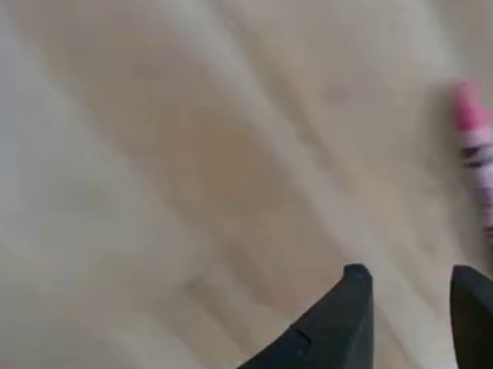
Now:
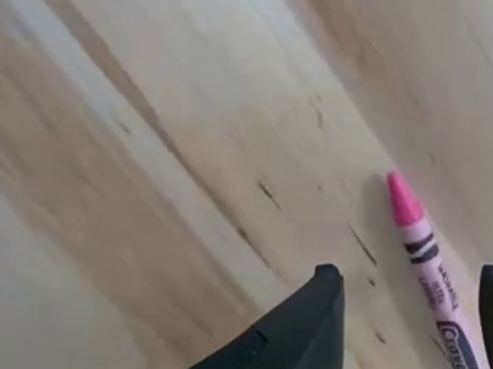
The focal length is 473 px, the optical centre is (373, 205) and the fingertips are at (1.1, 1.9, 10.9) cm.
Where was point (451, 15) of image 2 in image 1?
out of view
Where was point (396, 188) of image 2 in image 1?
[461, 98]
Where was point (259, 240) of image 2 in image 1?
[326, 145]
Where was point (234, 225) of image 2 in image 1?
[303, 131]
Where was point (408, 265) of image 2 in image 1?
[463, 168]
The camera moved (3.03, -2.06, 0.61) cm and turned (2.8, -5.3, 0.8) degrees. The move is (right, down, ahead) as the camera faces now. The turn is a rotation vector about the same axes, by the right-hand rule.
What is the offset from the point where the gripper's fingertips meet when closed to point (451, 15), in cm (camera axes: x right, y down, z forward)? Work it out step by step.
Same point in image 1: out of view, so can't triangulate
Depth by eye ≈ 11.3 cm
Right of the camera = (x − centre x) × depth ÷ focal length = (451 − 373) × 11.3 ÷ 473 = 1.9 cm
Down from the camera = (y − centre y) × depth ÷ focal length = (15 − 205) × 11.3 ÷ 473 = -4.5 cm
From the fingertips = (right, down, depth) − fingertips = (1.9, -4.5, 11.3) − (1.1, 1.9, 10.9) = (0.8, -6.4, 0.4) cm
Between the fingers? no
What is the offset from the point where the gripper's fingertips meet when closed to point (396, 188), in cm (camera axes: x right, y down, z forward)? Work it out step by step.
Same point in image 1: (461, 98)
Lens distortion: small
Corrected for the turn = (461, 98) rotated by (-2.8, 5.3, -0.8) degrees = (505, 118)
Disparity in x = 505 − 396 = 109 px
Pixels from centre = 505 − 373 = 132 px
Depth = (focal length × move right − pixels from centre × move ahead) ÷ disparity = (473 × 3.03 − 132 × 0.61) ÷ 109 = (1433.19 − 80.52) ÷ 109 = 1352.67 ÷ 109 = 12.4 cm
Right of the camera = (x − centre x) × depth ÷ focal length = (396 − 373) × 12.4 ÷ 473 = 0.6 cm
Down from the camera = (y − centre y) × depth ÷ focal length = (188 − 205) × 12.4 ÷ 473 = -0.4 cm
From the fingertips = (right, down, depth) − fingertips = (0.6, -0.4, 12.4) − (1.1, 1.9, 10.9) = (-0.5, -2.3, 1.5) cm
Between the fingers? no
